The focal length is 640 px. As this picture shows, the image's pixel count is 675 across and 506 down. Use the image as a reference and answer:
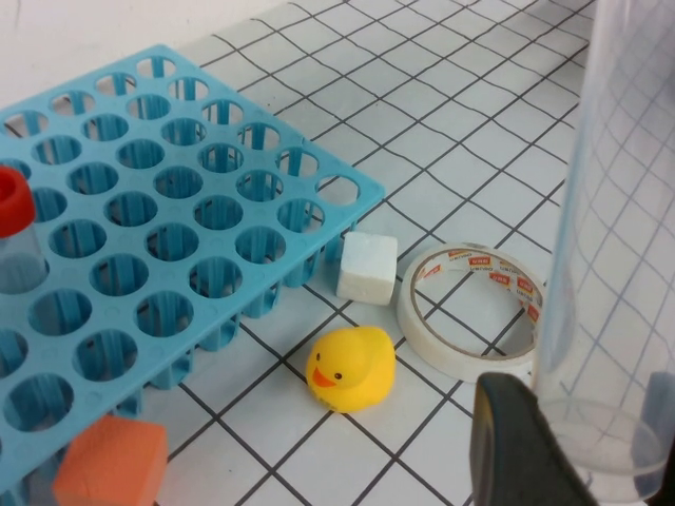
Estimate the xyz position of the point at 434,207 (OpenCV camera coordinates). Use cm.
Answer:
(6.6, -3.7, 45.0)

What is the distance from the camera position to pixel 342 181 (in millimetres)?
441

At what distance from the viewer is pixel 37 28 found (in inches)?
15.67

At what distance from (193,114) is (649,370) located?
0.333 m

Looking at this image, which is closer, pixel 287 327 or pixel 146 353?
pixel 146 353

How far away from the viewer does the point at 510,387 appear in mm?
104

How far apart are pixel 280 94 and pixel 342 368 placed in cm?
28.1

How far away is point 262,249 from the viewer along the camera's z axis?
1.152ft

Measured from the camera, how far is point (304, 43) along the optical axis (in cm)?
58.2

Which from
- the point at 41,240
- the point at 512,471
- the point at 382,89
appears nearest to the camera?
the point at 512,471

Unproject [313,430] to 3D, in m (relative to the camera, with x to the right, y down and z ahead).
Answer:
(-0.013, 0.086, 0.324)

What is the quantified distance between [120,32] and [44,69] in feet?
0.204

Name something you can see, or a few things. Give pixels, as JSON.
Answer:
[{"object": "tube", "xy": [623, 211]}]

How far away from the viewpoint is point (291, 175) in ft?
1.329

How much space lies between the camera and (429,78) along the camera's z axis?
569 millimetres

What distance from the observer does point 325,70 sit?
0.556 m

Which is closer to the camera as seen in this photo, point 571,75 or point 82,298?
point 82,298

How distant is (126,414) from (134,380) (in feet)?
0.144
